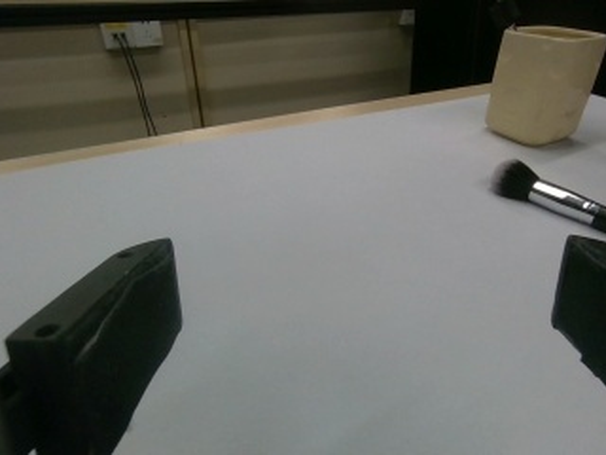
Checking: how far is the spot at (95,353) from the spot at (481,82)? Report lengths in centimeters. 138.4 cm
Not the pixel distance, the real one: how far is the spot at (550,175) from the spot at (550,103)? Report lengths in centimeters. 8.1 cm
How far is the spot at (533,38) from where the picture was taken? Report lengths in centimeters. 38.8 cm
Ranking the spot at (550,103) and the spot at (533,222) by distance from the camera, which comes out farther? the spot at (550,103)
Report the depth difference of the spot at (550,175) with respect to the spot at (95,353). Report lengths in centimeters. 31.1 cm
Order the spot at (303,126) and the spot at (481,82) by distance to the camera: which is closest? the spot at (303,126)
